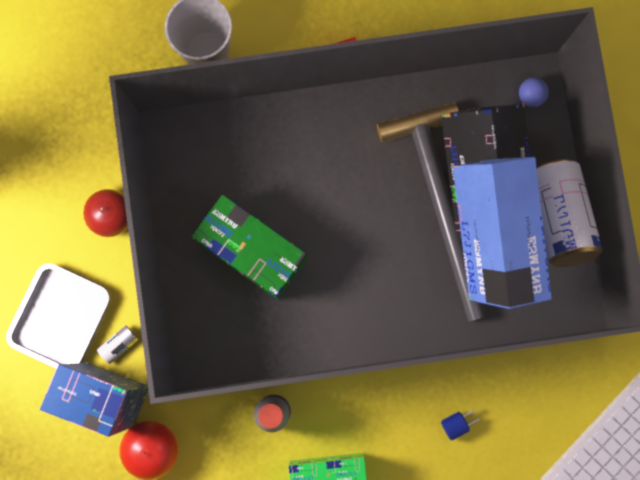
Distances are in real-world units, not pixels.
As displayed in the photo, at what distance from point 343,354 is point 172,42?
47.0cm

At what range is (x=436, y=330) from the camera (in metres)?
1.38

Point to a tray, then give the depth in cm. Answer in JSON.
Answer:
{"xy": [59, 317], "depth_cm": 137.7}

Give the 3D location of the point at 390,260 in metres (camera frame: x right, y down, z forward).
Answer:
(0.096, 0.028, 1.386)

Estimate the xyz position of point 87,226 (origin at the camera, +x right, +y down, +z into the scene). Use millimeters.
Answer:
(-310, -18, 1357)

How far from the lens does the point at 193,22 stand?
1.38 metres

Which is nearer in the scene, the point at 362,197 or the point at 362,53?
the point at 362,53

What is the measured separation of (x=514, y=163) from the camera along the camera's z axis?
1.18m

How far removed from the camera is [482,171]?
118.8 cm

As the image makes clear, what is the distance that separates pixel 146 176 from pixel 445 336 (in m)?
0.46

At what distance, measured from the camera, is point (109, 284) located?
1.39 m

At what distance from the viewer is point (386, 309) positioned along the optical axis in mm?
1378

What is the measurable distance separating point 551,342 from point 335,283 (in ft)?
1.03

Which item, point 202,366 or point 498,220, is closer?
point 498,220

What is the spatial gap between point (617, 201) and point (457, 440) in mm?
381

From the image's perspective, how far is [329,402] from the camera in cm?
136.8

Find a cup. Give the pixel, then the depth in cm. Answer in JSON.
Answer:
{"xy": [199, 30], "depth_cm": 141.1}

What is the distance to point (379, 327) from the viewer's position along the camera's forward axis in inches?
54.16

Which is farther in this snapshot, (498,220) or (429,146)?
(429,146)
